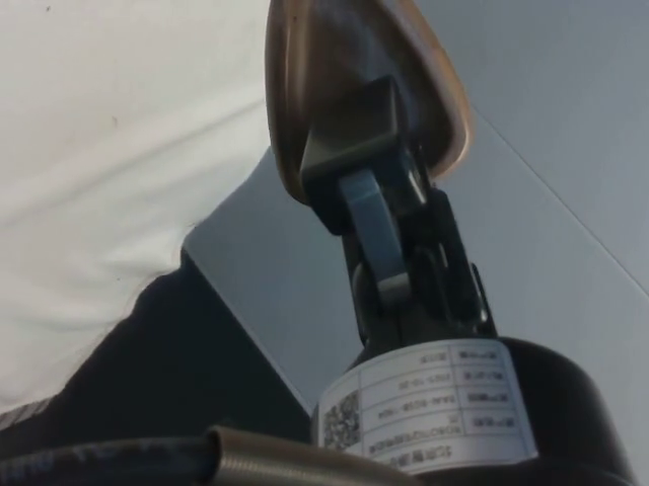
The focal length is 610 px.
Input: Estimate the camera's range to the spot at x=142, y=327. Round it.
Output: 155 cm
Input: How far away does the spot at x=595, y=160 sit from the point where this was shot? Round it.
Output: 119 cm
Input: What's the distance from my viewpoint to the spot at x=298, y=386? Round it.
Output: 167 cm
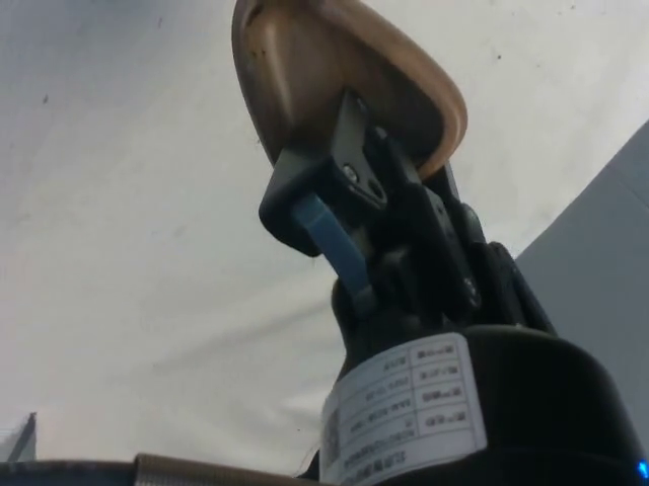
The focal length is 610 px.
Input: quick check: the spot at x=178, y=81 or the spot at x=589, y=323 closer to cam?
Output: The spot at x=178, y=81
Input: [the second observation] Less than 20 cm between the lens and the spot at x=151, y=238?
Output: No
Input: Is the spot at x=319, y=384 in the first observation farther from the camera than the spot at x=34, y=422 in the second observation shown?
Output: Yes
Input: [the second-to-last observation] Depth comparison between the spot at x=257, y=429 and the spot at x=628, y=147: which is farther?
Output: The spot at x=257, y=429
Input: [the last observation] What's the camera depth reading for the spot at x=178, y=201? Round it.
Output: 41 cm
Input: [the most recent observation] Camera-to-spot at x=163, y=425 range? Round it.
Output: 63 cm
